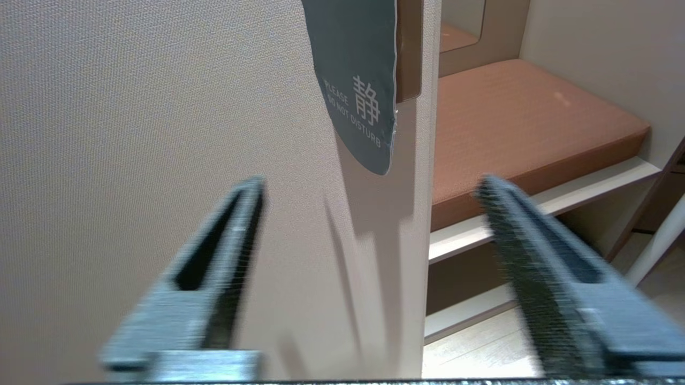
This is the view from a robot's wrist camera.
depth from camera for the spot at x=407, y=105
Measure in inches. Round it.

12 inches

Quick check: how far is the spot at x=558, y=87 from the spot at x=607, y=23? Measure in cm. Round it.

17 centimeters

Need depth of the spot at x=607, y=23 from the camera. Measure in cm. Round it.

78 centimeters

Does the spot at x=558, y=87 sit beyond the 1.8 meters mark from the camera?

No

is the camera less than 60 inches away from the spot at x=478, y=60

Yes

